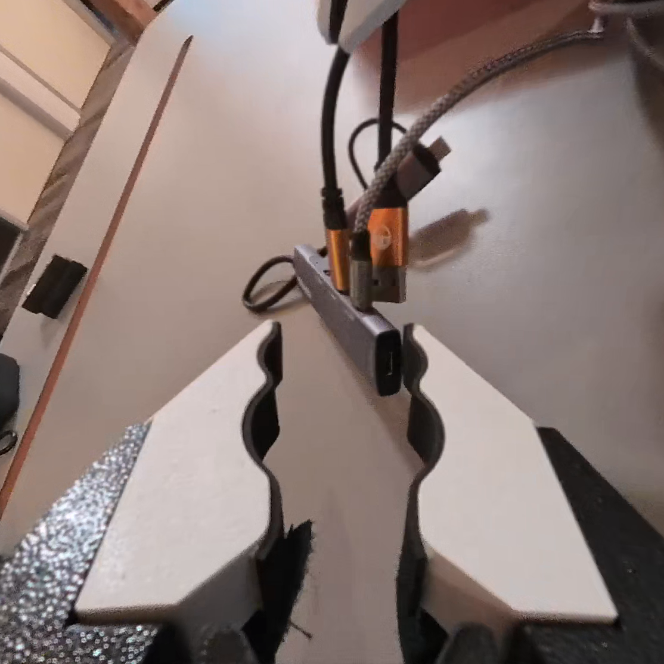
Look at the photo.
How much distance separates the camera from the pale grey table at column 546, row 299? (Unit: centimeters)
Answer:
roughly 16.5 centimeters
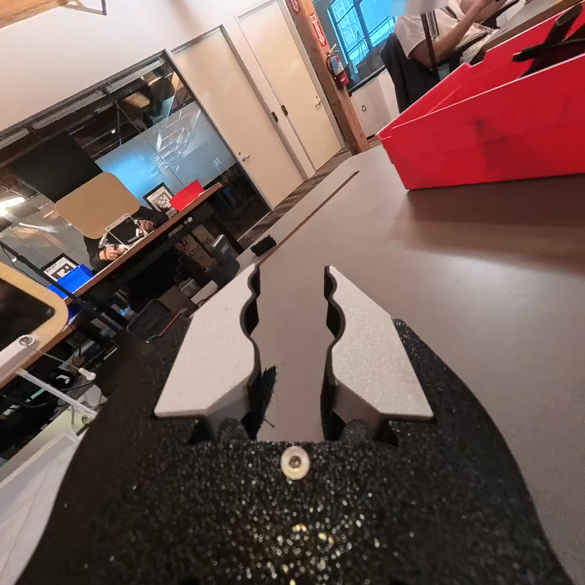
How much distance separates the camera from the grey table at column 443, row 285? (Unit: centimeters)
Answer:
roughly 23.2 centimeters
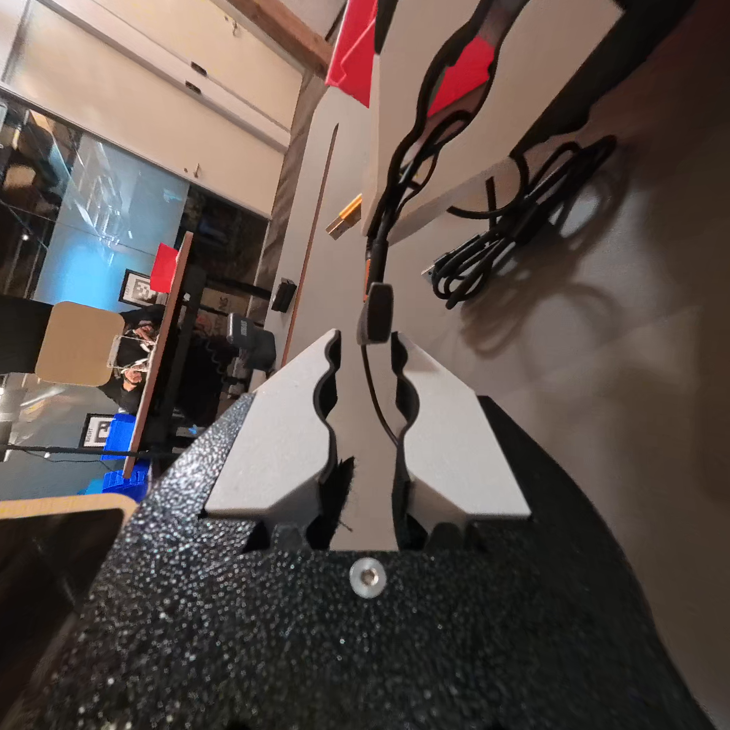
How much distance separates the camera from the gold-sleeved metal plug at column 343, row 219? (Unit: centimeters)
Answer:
roughly 19.1 centimeters
